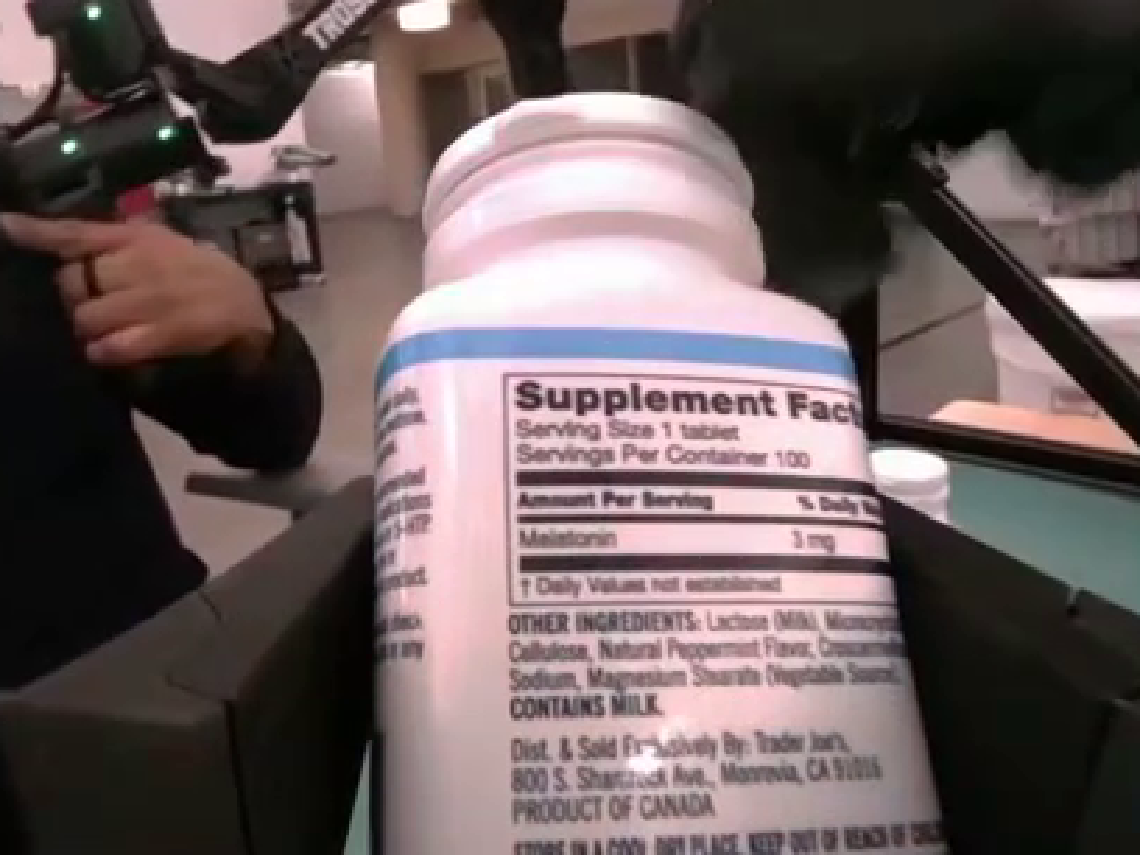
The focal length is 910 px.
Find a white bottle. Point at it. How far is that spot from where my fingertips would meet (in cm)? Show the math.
Where the fingertips would meet: at (597, 511), depth ≈ 10.9 cm
White bottle: at (646, 685), depth ≈ 7.0 cm
Forward = object depth − fingertip depth = 7.0 − 10.9 = -3.9 cm
Right of the fingertips ≈ 0.0 cm
Down from the fingertips ≈ 0.7 cm
Total distance = √(forward² + right² + down²) = √((-3.9)² + 0.0² + 0.7²) = 4.0 cm
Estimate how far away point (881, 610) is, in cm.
7.8
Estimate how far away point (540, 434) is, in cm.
7.7
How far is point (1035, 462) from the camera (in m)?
0.571
